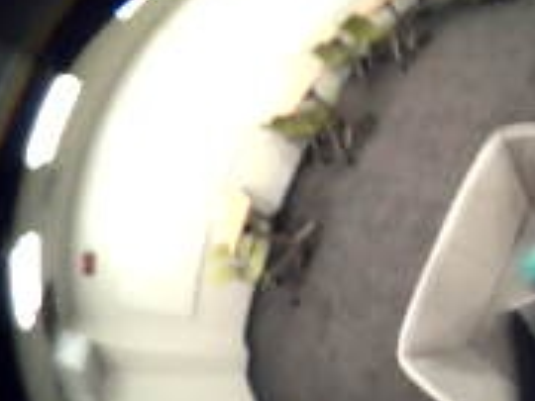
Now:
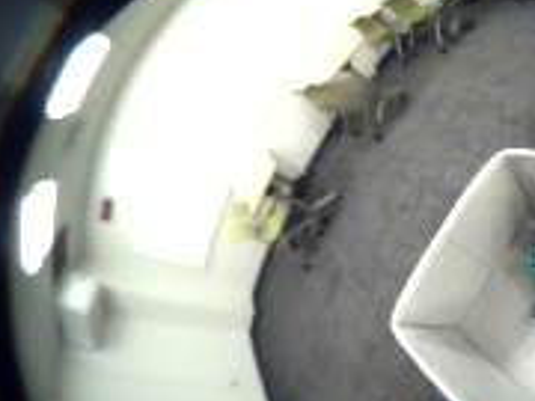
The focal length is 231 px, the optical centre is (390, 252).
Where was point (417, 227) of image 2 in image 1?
[400, 246]
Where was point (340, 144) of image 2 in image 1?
[313, 173]
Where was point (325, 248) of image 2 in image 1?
[311, 280]
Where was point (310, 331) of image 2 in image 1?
[308, 367]
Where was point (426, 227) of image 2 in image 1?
[413, 243]
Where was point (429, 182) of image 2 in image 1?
[408, 199]
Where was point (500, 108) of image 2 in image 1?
[468, 115]
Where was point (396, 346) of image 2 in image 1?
[398, 371]
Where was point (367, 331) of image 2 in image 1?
[365, 360]
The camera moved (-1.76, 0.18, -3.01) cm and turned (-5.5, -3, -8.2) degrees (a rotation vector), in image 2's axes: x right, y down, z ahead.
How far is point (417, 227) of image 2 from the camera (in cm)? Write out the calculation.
Same point in image 1: (400, 246)
Lens distortion: small
With the camera's turn undone = (400, 246) rotated by (5.5, 3, 8.2) degrees = (415, 226)
Parallax in x = 415 - 417 = -2 px, too small to triangulate
Depth ≈ 137.6 cm
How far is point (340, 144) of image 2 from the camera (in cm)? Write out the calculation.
Same point in image 1: (313, 173)
Lens distortion: too large to triangulate
Depth ≈ 223.0 cm
